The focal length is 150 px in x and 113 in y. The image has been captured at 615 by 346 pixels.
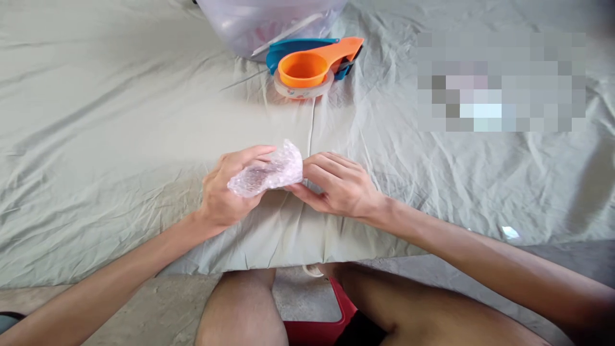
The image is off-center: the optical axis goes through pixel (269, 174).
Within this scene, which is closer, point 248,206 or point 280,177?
point 280,177

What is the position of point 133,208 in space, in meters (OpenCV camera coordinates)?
(-0.216, 0.072, 0.241)

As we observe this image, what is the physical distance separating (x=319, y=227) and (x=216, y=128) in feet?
0.92

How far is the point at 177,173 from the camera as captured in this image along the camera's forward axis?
252mm

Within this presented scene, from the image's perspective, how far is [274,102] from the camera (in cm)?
28.6

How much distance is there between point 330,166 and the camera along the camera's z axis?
0.15 m

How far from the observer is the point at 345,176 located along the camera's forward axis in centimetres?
14.9

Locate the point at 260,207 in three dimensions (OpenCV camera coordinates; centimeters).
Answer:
(-1.4, 6.9, 23.4)

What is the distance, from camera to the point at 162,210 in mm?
240

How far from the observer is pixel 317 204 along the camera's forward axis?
0.17 m

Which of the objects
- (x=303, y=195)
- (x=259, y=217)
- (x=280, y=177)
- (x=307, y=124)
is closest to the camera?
(x=280, y=177)

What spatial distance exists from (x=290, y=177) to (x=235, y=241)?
172 millimetres

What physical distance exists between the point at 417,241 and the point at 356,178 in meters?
0.14

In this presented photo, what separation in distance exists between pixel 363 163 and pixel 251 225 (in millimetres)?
224

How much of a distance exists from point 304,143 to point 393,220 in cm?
18.6

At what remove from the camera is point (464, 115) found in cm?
26.6

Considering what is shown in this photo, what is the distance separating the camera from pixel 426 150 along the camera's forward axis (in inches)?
10.11

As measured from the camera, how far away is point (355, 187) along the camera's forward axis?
0.470 ft

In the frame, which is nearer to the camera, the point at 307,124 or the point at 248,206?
the point at 248,206

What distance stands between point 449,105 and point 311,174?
362 millimetres

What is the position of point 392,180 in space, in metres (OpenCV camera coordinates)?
(0.199, 0.015, 0.243)

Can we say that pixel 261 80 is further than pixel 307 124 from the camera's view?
Yes

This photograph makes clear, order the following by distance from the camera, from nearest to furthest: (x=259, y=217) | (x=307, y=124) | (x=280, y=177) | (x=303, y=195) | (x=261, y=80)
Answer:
1. (x=280, y=177)
2. (x=303, y=195)
3. (x=259, y=217)
4. (x=307, y=124)
5. (x=261, y=80)
